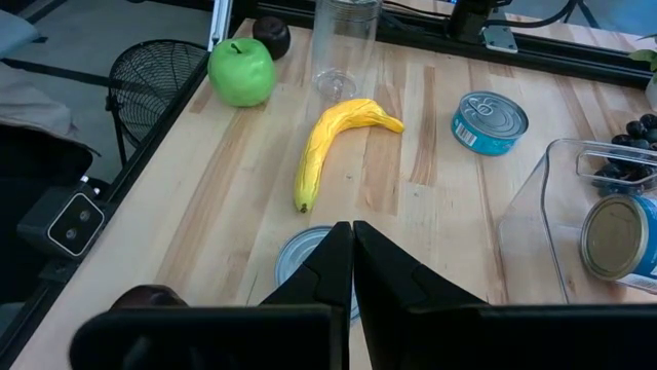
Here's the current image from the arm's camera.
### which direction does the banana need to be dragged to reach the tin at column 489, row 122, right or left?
right

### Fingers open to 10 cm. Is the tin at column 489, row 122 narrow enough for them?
yes

